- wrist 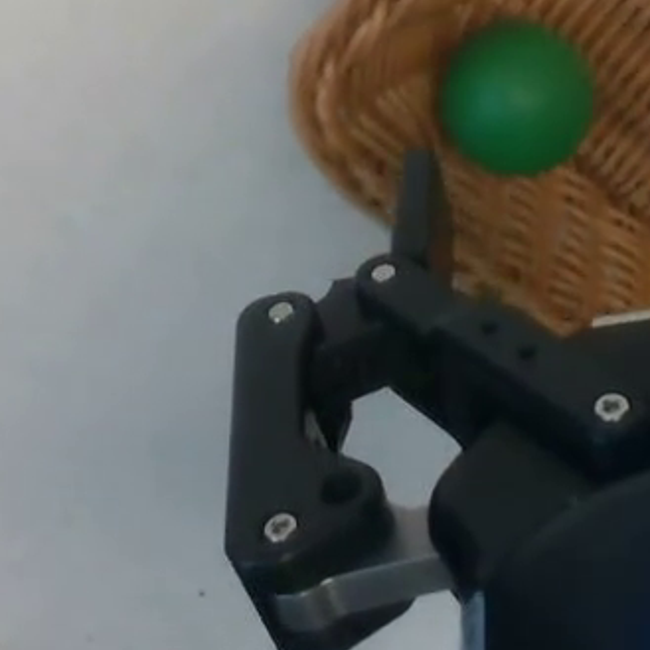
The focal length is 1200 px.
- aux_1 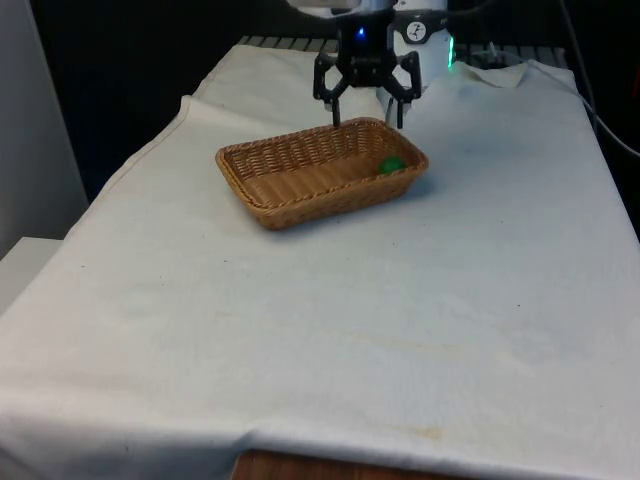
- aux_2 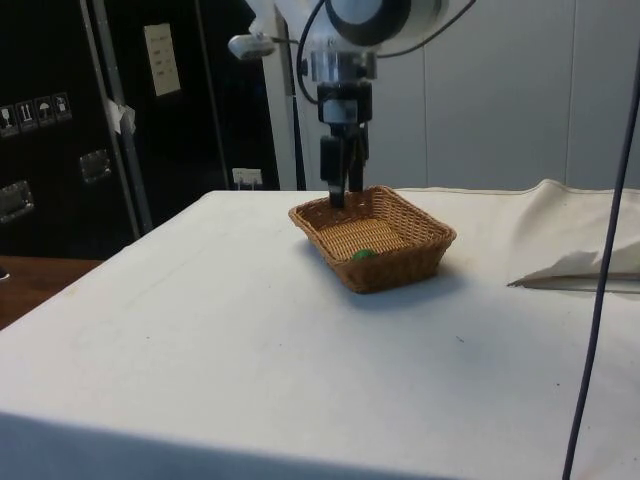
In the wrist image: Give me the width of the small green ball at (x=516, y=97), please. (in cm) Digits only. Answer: 4.4
